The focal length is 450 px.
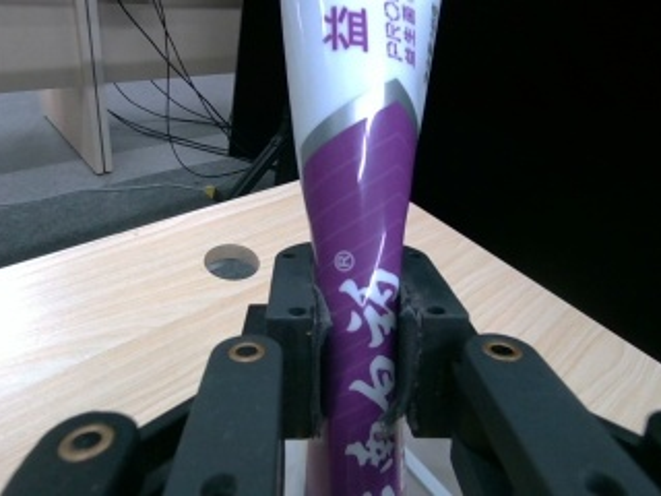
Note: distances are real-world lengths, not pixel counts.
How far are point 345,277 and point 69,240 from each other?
54.61 inches

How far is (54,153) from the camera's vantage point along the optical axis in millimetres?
1573

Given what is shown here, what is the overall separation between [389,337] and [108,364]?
0.273 meters

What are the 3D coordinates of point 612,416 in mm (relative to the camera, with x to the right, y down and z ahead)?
(219, 131, 354)

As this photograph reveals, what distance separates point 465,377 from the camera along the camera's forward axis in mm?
70

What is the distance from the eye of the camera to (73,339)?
0.306 meters

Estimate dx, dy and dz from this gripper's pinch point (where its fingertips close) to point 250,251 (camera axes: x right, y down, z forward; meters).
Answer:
(-0.081, -0.005, 0.310)

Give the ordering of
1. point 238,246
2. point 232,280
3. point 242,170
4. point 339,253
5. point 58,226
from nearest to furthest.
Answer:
point 339,253, point 232,280, point 238,246, point 58,226, point 242,170

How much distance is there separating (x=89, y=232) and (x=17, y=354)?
113.5 cm

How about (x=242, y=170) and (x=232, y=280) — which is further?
(x=242, y=170)

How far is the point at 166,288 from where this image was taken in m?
0.363

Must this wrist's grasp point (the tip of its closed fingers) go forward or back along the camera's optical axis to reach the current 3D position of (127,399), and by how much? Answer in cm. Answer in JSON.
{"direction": "forward", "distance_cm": 16.7}

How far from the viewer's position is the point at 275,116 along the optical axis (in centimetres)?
152.1

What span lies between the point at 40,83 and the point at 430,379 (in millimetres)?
1538

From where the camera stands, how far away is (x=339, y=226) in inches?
3.32

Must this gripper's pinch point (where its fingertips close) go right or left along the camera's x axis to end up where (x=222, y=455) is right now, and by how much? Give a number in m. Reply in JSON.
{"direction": "left", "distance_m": 0.018}

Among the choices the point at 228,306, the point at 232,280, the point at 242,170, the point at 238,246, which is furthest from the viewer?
the point at 242,170

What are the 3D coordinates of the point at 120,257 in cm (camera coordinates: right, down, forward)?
(-18.1, 0.8, 38.0)

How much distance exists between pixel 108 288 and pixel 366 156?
32.7 cm

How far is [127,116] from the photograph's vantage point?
184.1 cm

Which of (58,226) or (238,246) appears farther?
(58,226)

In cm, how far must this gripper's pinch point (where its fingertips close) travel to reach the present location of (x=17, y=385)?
26.9

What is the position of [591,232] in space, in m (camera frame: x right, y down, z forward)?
(0.470, -0.028, 0.820)

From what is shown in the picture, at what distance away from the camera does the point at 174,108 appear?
193.9 centimetres

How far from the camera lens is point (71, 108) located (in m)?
1.530

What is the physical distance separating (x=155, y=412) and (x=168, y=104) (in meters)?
1.900

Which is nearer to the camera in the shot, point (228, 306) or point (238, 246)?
point (228, 306)
